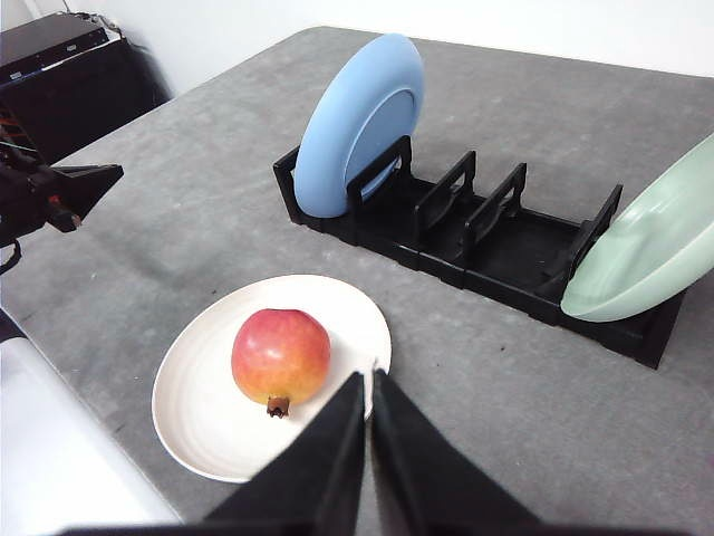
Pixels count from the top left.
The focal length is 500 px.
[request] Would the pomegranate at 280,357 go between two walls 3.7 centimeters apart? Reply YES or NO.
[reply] NO
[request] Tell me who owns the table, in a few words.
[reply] Can't tell from the photo.
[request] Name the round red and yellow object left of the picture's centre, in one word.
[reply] Pomegranate
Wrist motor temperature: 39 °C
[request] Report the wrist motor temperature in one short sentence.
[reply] The wrist motor temperature is 39 °C.
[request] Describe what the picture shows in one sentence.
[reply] A pomegranate sits on a white plate on a grey table, beside a black dish rack holding a blue plate and a pale green plate.
